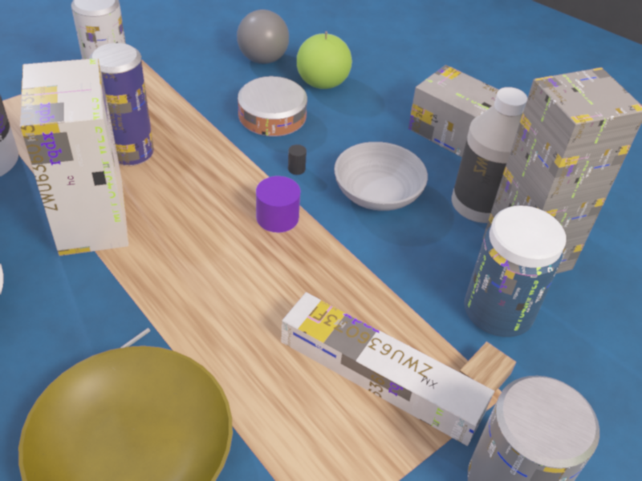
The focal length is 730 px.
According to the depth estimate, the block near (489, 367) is 25.8 inches from the camera.
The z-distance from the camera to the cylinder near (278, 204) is 29.8 inches.
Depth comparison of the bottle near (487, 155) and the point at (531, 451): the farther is the bottle near (487, 155).
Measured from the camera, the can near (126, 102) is 30.5 inches away.
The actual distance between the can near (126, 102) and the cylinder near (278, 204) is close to 7.7 inches.
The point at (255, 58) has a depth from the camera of 38.3 inches.
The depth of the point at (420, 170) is 32.7 inches.
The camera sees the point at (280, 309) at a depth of 28.1 inches.
